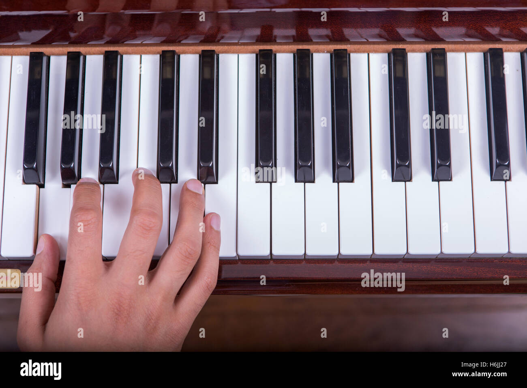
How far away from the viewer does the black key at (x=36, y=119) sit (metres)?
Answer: 0.301 m
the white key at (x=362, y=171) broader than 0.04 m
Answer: no
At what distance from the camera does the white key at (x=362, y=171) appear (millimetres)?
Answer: 301 mm
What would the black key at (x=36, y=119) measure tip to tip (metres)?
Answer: 0.093 m
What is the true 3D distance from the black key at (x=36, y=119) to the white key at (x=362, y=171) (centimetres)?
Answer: 23.3 cm
